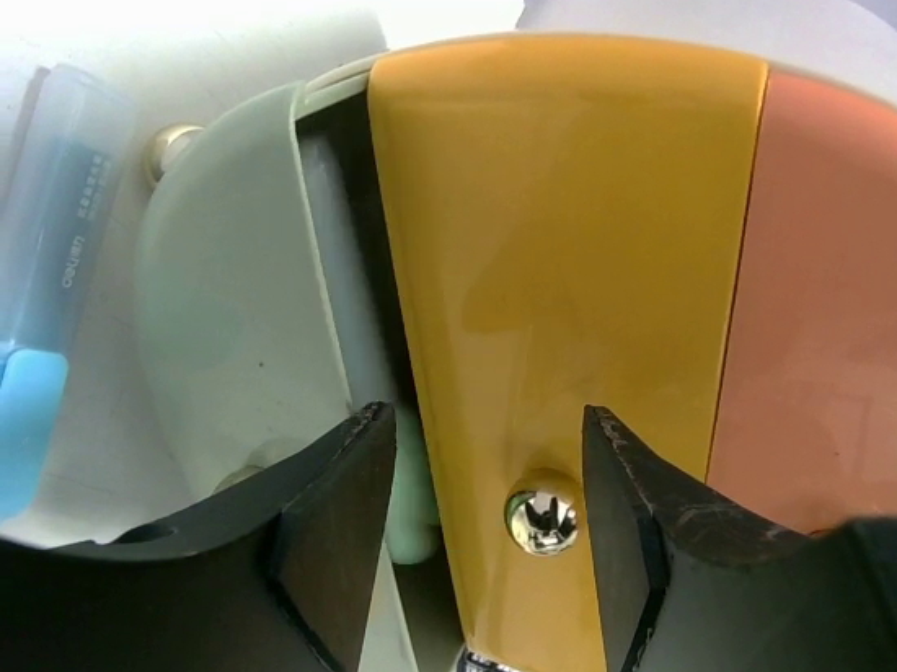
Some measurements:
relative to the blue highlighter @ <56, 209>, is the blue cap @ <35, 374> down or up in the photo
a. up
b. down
b
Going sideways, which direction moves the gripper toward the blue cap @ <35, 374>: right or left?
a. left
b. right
a
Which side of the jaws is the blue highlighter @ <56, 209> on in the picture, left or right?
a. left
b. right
a
